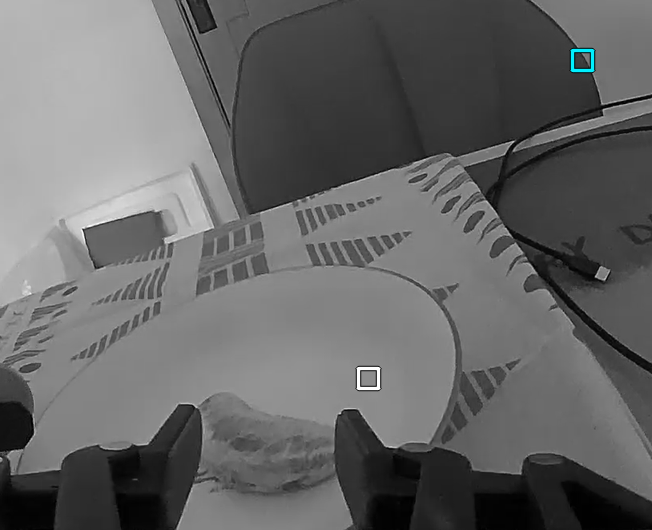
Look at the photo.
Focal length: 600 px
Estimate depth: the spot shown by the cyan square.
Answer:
669 millimetres
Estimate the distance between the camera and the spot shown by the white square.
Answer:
263 millimetres
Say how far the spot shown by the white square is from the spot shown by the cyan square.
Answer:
592 millimetres
